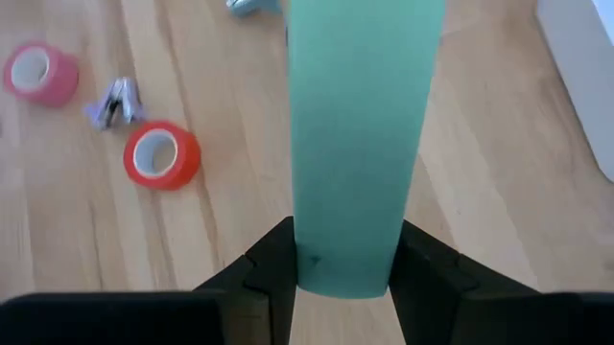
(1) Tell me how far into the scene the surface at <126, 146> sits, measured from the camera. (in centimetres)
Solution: Approximately 27.4 centimetres.
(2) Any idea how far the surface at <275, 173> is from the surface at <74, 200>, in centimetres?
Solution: Approximately 20.3 centimetres.
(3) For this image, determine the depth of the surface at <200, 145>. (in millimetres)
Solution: Approximately 291 millimetres.
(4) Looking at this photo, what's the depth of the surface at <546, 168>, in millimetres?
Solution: Approximately 243 millimetres.
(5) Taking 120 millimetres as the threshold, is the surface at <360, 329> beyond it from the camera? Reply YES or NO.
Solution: YES.
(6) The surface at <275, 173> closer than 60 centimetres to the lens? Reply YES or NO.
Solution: YES.
